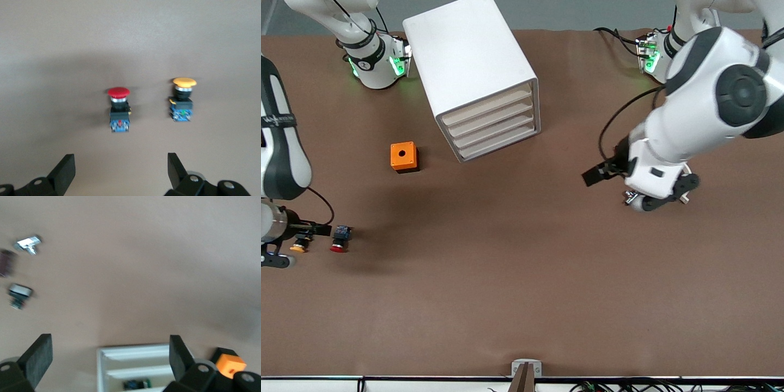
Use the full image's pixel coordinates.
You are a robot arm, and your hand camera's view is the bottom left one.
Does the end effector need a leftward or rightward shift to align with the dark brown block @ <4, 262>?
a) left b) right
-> a
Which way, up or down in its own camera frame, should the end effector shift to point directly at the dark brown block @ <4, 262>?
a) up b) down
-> a
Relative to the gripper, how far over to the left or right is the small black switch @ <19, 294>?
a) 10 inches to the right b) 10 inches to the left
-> b
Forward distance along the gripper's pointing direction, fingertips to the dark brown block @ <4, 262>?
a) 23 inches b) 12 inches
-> b
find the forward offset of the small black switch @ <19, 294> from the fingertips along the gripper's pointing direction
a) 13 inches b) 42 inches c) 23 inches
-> a
